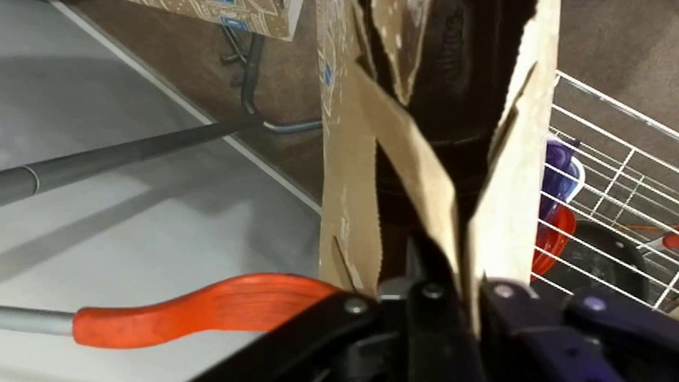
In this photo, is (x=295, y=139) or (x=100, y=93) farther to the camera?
(x=295, y=139)

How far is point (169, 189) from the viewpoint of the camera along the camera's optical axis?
3.479ft

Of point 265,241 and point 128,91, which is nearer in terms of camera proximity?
point 265,241

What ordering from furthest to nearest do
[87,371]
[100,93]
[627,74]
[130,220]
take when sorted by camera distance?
[627,74] > [100,93] > [130,220] > [87,371]

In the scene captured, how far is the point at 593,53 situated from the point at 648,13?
0.167 metres

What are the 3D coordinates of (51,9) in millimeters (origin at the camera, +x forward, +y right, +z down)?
(1554, -794, -499)

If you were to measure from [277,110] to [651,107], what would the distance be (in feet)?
3.490

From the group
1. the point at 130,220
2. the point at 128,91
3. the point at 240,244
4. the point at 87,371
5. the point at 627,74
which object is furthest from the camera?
the point at 627,74

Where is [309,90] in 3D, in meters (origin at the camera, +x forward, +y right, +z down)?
(1.633, -0.088, -0.292)

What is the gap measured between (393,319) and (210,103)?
161.7 centimetres

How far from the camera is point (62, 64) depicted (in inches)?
49.08

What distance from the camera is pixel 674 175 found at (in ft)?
5.176

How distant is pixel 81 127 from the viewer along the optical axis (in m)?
1.042

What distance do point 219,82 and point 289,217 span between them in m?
0.521

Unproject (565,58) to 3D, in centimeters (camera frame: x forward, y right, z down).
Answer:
(155.7, 62.7, -36.8)

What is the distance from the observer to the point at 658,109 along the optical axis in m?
1.559

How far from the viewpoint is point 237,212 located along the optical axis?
118.8cm

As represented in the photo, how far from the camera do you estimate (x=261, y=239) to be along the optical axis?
115.2 cm

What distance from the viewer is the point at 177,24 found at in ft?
5.371

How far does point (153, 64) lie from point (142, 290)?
3.621 ft

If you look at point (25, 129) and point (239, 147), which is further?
point (239, 147)

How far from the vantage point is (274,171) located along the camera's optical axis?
1.629m

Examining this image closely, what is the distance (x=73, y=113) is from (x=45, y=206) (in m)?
0.373
